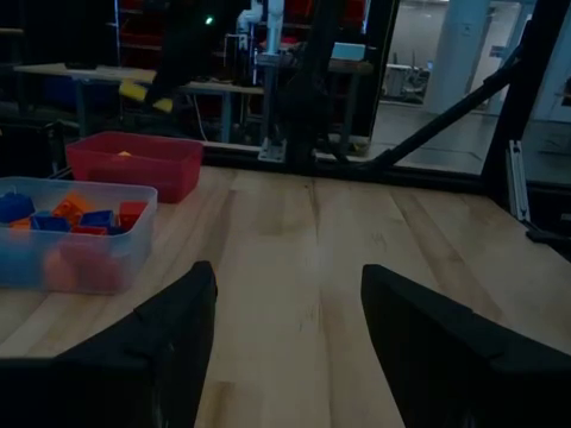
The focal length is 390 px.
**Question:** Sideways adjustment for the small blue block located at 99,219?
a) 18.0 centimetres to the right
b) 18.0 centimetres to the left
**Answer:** b)

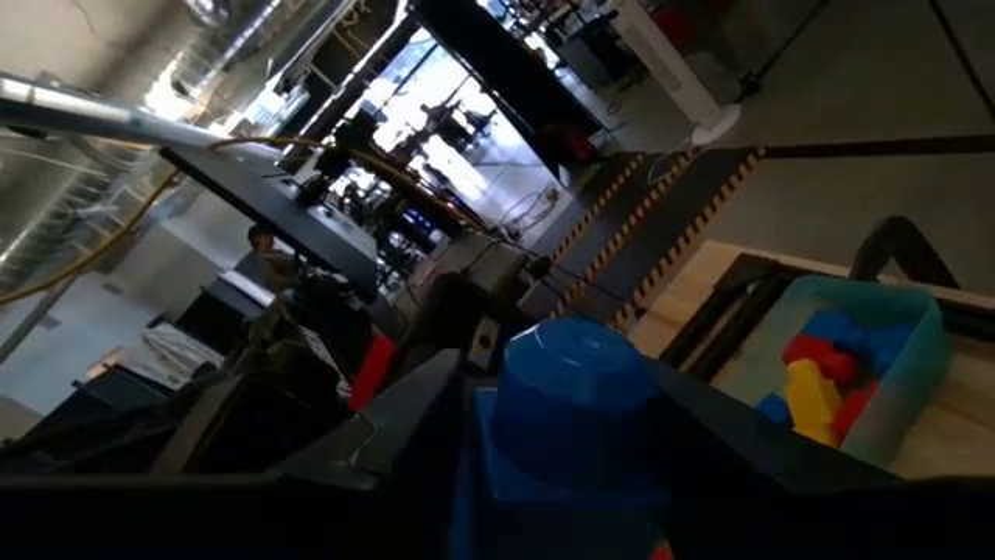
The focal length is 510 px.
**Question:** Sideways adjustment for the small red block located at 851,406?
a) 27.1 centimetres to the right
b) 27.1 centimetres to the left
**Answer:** a)

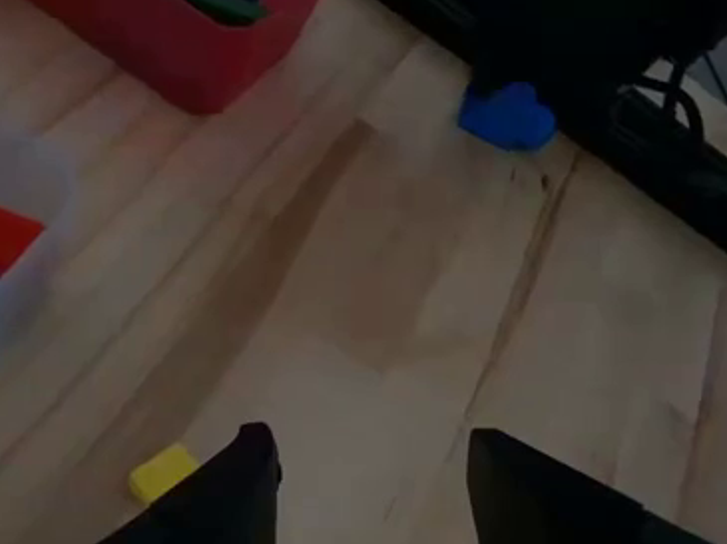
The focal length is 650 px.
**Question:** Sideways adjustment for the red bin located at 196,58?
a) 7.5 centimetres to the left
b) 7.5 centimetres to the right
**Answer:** a)

